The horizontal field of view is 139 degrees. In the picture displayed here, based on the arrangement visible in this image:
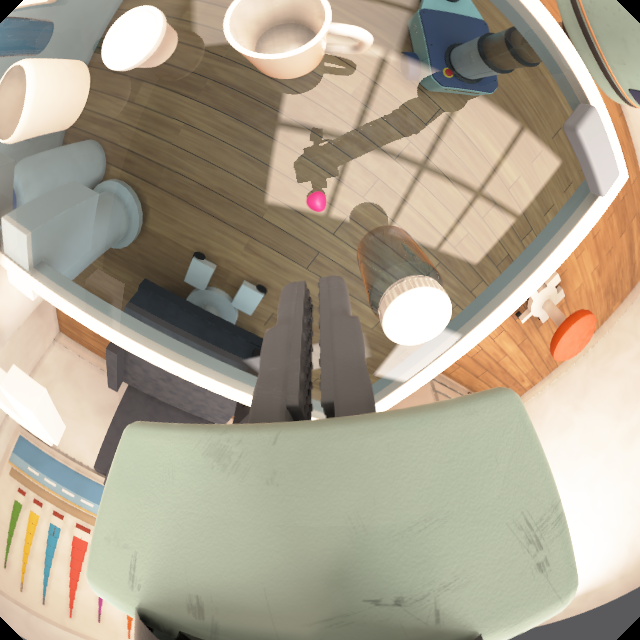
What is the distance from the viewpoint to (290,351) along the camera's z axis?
0.079 metres

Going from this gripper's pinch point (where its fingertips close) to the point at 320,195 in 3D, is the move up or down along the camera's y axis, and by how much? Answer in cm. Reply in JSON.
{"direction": "up", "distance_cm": 10.2}

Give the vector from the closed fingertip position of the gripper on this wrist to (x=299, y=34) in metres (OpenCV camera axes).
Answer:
(-0.018, -0.247, 0.011)

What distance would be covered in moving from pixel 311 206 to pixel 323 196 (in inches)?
0.65

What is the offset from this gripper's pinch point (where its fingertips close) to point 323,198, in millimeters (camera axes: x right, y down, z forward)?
(6, -99, 121)

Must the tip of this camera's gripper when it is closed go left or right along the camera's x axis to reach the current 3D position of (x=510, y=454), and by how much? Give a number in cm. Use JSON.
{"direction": "right", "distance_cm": 3.1}

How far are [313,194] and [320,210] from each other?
0.019 meters

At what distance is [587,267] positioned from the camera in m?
1.404

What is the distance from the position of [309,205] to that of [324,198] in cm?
1.7

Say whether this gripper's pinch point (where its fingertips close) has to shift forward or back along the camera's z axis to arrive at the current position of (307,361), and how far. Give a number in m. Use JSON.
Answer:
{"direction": "back", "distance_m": 0.050}

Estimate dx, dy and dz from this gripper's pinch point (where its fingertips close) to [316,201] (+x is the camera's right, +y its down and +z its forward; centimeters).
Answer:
(-0.1, -9.5, 11.9)

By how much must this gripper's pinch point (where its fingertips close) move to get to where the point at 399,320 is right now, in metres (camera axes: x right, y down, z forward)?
(0.068, 0.027, 0.078)

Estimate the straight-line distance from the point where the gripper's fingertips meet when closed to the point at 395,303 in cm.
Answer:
9.1

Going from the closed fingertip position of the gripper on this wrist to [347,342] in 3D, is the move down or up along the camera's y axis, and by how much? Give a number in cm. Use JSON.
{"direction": "down", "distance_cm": 3.3}

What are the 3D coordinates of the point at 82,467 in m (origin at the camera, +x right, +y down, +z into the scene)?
(-1.940, 1.205, 1.271)

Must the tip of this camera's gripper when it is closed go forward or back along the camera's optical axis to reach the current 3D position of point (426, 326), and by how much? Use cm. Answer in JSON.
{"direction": "forward", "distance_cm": 8.3}

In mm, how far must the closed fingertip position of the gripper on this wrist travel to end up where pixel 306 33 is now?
248

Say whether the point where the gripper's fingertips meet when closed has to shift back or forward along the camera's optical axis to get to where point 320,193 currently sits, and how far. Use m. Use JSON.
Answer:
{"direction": "forward", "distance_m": 0.119}

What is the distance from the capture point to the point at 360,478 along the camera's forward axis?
0.033 meters

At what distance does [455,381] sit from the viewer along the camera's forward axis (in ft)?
7.384
